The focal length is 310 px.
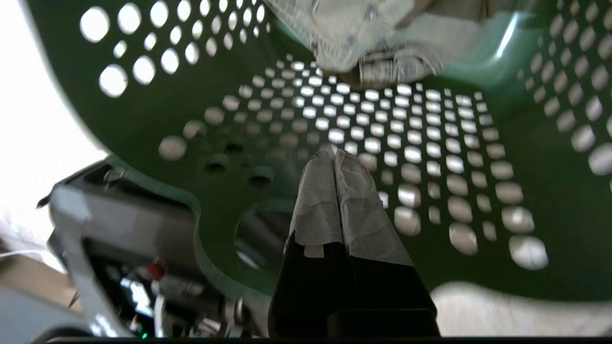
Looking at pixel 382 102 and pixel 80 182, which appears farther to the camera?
pixel 80 182

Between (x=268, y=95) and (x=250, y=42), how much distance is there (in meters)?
0.08

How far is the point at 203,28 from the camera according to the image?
0.27 meters

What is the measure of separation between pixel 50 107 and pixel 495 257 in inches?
35.12

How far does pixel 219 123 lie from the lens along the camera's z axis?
0.25 metres

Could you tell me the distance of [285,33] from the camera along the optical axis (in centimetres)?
39.9

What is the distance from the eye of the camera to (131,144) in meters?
0.20

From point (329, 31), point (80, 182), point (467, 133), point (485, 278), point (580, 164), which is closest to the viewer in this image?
point (485, 278)

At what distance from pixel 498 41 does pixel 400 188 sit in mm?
267

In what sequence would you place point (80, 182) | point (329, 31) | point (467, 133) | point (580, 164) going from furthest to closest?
point (80, 182)
point (329, 31)
point (467, 133)
point (580, 164)

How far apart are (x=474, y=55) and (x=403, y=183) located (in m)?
0.25

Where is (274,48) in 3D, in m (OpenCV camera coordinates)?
(-0.038, -0.149, 0.379)

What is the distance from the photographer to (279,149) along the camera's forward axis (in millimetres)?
231

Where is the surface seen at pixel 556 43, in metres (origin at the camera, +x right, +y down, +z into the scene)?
(0.221, -0.113, 0.274)

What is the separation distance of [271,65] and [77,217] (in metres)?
0.33

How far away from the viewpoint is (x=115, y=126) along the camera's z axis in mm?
203

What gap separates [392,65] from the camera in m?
0.36

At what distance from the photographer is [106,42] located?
0.650 ft

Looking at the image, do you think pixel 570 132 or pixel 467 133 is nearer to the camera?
pixel 570 132

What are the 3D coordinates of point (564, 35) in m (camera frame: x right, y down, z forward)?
(0.224, -0.118, 0.269)

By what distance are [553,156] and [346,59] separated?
0.716 ft

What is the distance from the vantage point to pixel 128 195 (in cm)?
37.3
